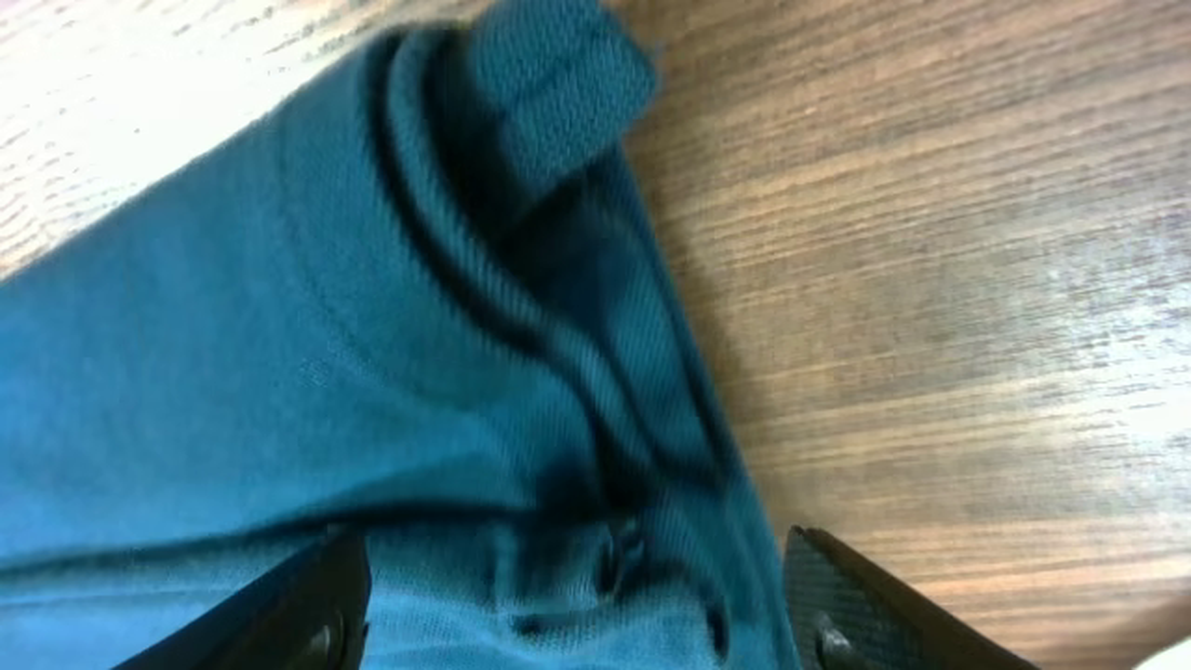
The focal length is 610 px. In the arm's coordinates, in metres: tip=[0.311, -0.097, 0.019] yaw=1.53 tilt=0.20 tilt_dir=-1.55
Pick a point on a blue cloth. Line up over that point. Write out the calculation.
Blue cloth: at (358, 335)
Spot straight below the gripper: (600, 511)
Gap right in the picture: about -0.034 m
Gap up in the picture: about 0.035 m
Picture right, in the arm's axes = (cos(yaw), sin(yaw)) = (cos(1.53), sin(1.53)) = (0.041, 0.999)
Picture up, in the arm's axes = (-sin(yaw), cos(yaw)) = (-0.999, 0.041)
Move = gap right * picture right + gap up * picture up = -0.034 * (0.041, 0.999) + 0.035 * (-0.999, 0.041) = (-0.036, -0.033) m
Target = tip + move = (0.311, -0.097) + (-0.036, -0.033) = (0.275, -0.130) m
Distance to move = sqrt((-0.036)^2 + (-0.033)^2) = 0.049 m
Lined up to begin with (within 0.02 m)? 0.049 >= 0.02, so no
